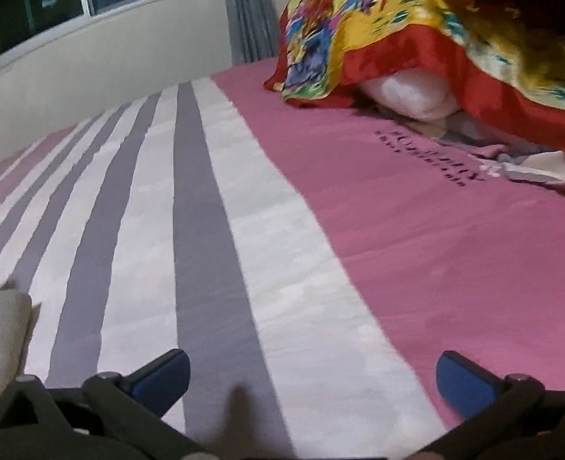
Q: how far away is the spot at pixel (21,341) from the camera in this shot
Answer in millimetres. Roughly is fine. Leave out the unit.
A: 227
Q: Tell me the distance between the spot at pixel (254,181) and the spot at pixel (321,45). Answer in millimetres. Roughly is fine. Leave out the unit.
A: 346
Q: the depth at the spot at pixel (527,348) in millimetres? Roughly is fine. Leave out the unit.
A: 155
